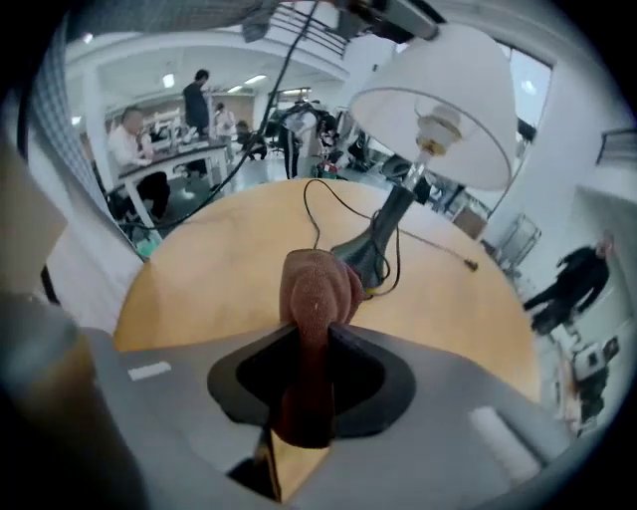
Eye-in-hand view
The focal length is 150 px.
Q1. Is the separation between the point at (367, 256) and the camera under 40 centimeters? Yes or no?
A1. yes

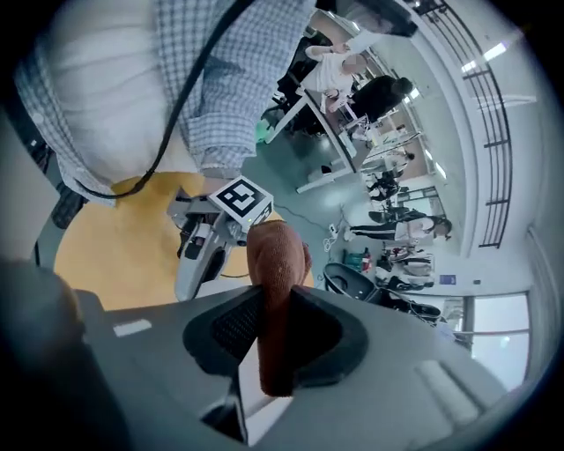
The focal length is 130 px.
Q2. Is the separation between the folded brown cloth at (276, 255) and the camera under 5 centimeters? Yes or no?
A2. no

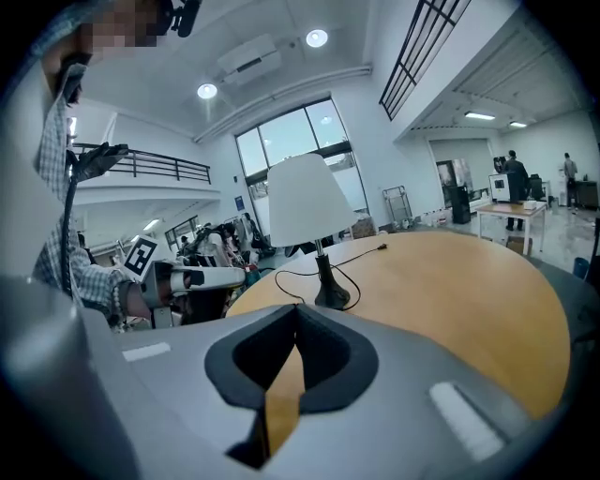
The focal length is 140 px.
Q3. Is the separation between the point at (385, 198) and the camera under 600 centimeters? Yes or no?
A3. yes

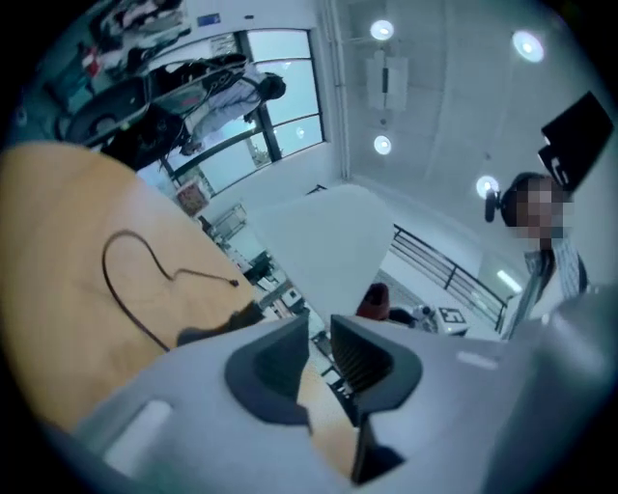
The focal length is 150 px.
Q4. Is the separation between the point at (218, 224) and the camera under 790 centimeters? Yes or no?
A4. yes

